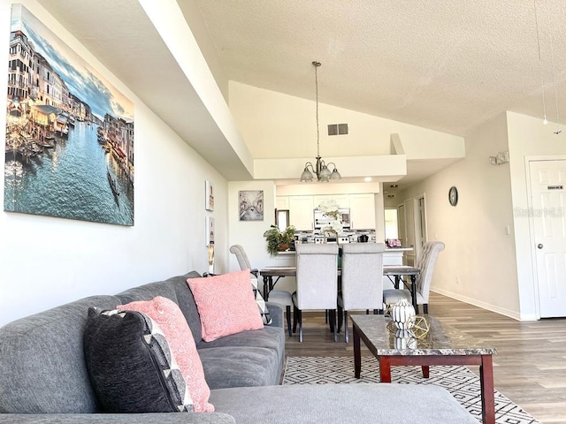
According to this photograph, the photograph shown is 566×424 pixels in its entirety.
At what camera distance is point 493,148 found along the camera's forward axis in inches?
204

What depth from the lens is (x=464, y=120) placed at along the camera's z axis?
5355 mm

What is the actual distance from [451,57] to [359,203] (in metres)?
3.98

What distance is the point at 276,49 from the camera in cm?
457

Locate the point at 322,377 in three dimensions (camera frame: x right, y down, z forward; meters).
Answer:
(0.30, 1.25, 2.83)

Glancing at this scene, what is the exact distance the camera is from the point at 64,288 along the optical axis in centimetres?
172

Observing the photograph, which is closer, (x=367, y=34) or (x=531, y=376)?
(x=531, y=376)

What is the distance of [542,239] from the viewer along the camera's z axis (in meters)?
4.74

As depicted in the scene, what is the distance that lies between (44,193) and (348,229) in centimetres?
645

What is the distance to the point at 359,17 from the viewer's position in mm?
3529

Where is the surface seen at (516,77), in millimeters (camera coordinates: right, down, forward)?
(2501, -1442, 4004)

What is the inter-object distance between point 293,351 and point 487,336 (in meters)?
2.06

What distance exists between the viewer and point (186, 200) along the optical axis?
3.76 m

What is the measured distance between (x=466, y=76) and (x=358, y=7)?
1.61 metres

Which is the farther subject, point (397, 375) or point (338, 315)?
point (338, 315)

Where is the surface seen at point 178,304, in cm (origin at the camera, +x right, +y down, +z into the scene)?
(-63, 55, 223)

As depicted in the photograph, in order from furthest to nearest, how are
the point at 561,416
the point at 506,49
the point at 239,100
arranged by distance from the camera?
the point at 239,100 > the point at 506,49 > the point at 561,416

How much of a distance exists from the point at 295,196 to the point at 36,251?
622cm

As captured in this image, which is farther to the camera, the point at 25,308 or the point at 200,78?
the point at 200,78

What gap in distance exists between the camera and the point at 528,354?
10.8ft

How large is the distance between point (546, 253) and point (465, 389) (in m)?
3.11

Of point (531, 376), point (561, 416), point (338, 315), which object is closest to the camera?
point (561, 416)

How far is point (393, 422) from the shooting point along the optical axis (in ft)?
3.82
